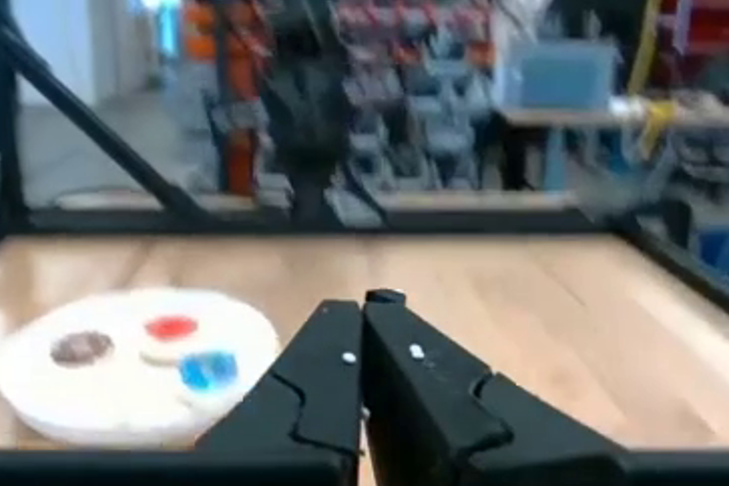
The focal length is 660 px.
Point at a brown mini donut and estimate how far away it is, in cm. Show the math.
Pixel: (83, 348)
Opposite edges: (50, 355), (111, 342)
Span in the image = √((111 - 50)² + (355 - 342)²) = 62 px
Real span ≈ 4.3 cm
Depth = focal length · real span / span in the image = 660 · 4.3 / 62 = 45.8 cm
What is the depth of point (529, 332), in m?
0.526
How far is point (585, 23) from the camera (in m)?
3.711
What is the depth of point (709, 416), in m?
0.417
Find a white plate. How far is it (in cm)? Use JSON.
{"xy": [115, 402], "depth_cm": 42.7}
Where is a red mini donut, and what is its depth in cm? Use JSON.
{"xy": [167, 328], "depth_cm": 49.6}
